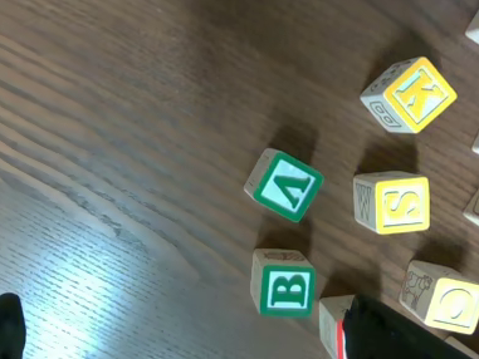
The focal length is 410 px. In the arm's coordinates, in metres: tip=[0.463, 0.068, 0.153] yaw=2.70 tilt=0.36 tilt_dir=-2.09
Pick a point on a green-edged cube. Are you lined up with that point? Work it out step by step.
Green-edged cube: pixel (283, 185)
Going straight down, the gripper lands at: (172, 203)
Gap right in the picture ≈ 0.060 m
Gap up in the picture ≈ 0.016 m
Picture right, in the arm's axes = (cos(yaw), sin(yaw)) = (cos(2.70), sin(2.70)) = (-0.904, 0.427)
Picture up, in the arm's axes = (-sin(yaw), cos(yaw)) = (-0.427, -0.904)
Move = gap right × picture right + gap up × picture up = 0.060 × (-0.904, 0.427) + 0.016 × (-0.427, -0.904) = (-0.061, 0.011) m
Goal = tip + move = (0.463, 0.068) + (-0.061, 0.011) = (0.402, 0.079) m
Length of the move = √((-0.061)² + 0.011²) = 0.062 m
Lined up (within 0.02 m)? 0.062 ≥ 0.02, so no
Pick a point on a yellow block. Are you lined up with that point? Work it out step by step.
Yellow block: pixel (459, 296)
Going straight down, the gripper lands at: (172, 203)
Gap right in the picture ≈ 0.164 m
Gap up in the picture ≈ -0.047 m
Picture right, in the arm's axes = (cos(yaw), sin(yaw)) = (cos(2.70), sin(2.70)) = (-0.904, 0.427)
Picture up, in the arm's axes = (-sin(yaw), cos(yaw)) = (-0.427, -0.904)
Move = gap right × picture right + gap up × picture up = 0.164 × (-0.904, 0.427) + (-0.047) × (-0.427, -0.904) = (-0.128, 0.113) m
Goal = tip + move = (0.463, 0.068) + (-0.128, 0.113) = (0.335, 0.181) m
Length of the move = √((-0.128)² + 0.113²) = 0.171 m
Lined up (within 0.02 m)? 0.171 ≥ 0.02, so no
